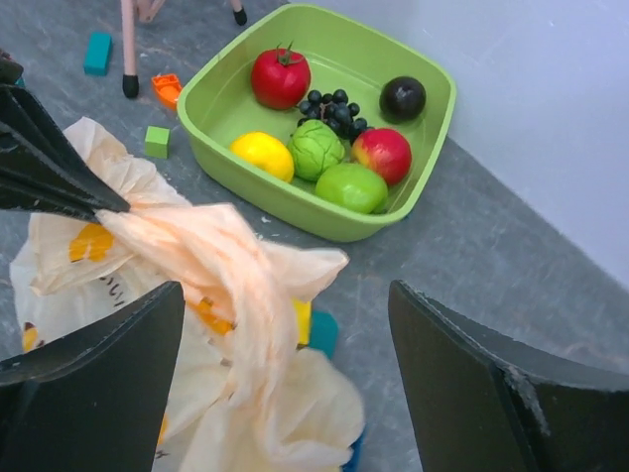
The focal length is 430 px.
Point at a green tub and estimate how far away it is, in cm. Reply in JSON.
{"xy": [357, 59], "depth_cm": 64.6}
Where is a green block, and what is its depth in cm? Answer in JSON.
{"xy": [156, 133], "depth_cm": 48.6}
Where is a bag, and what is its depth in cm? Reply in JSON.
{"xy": [264, 418], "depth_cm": 21.5}
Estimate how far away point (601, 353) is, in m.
0.491
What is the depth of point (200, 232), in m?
0.216
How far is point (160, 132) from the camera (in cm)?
48.7
